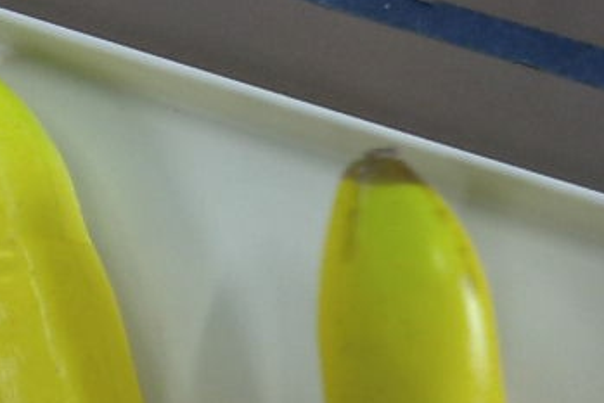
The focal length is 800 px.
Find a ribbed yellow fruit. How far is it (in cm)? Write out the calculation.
Pixel: (414, 384)
Edges: (323, 381), (500, 376)
Apparent size = √((500 - 323)² + (381 - 376)²) = 177 px
Actual size ≈ 3.6 cm
Depth = focal length · actual size / apparent size = 800 · 3.6 / 177 = 16.3 cm
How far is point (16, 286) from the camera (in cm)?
18.2
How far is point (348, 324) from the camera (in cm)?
16.2
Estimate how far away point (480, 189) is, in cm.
19.5
